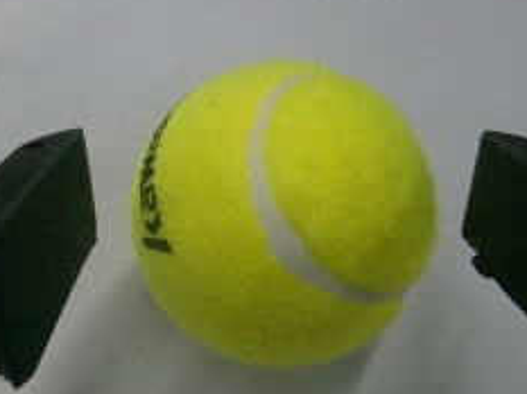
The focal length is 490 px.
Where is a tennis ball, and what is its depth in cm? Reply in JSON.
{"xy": [283, 195], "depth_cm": 8.2}
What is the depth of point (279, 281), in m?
0.08
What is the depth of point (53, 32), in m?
0.17
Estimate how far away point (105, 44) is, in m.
0.17
